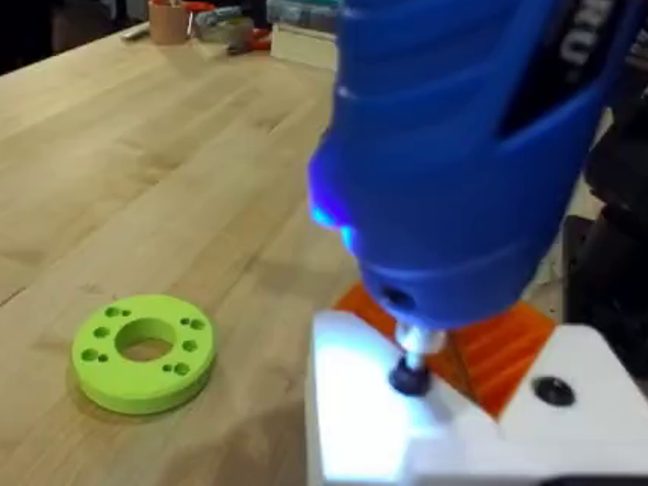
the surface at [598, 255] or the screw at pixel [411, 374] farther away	surface at [598, 255]
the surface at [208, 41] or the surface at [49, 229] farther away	surface at [208, 41]
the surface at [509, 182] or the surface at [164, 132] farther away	surface at [164, 132]
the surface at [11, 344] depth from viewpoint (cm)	34.5
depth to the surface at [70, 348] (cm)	34.6
